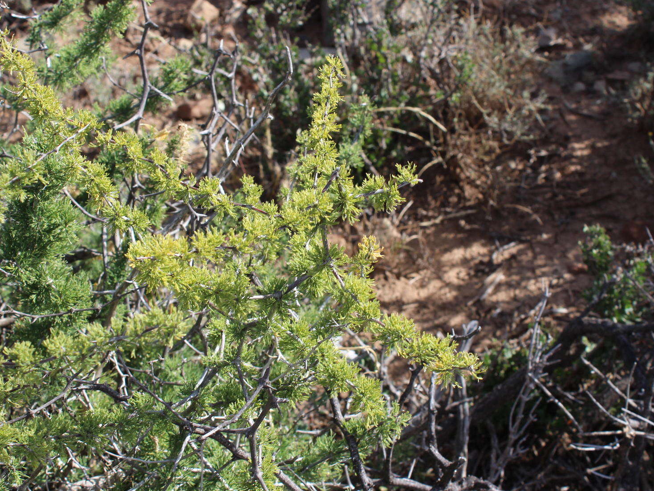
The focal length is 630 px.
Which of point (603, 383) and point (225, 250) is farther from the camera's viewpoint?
point (603, 383)

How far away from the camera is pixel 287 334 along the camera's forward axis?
1396 millimetres

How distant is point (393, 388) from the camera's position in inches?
99.5

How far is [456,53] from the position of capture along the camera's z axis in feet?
12.5

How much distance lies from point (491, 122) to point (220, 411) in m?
2.60

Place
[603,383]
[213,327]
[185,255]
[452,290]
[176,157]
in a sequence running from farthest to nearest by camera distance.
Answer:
[452,290], [603,383], [176,157], [213,327], [185,255]

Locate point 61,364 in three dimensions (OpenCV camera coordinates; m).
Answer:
(-0.57, 0.25, 1.34)

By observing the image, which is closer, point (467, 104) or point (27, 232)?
point (27, 232)

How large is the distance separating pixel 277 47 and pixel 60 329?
2624mm

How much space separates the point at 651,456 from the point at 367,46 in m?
2.66

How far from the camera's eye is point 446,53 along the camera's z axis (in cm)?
379

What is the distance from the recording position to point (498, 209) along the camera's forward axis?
12.0 feet

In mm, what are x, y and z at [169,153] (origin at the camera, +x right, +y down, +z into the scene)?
(-540, -313, 2142)

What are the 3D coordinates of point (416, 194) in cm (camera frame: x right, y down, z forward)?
(54, -30, 382)

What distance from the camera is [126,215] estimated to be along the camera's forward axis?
5.16 ft

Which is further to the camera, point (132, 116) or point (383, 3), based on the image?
point (383, 3)

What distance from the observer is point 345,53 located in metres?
3.96

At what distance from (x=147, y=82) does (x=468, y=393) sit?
1.87m

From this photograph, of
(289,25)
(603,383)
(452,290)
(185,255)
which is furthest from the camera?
(289,25)

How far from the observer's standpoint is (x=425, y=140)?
11.9 ft

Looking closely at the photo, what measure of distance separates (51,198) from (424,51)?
8.64ft

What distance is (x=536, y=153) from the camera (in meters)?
3.88

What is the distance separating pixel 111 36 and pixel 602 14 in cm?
381
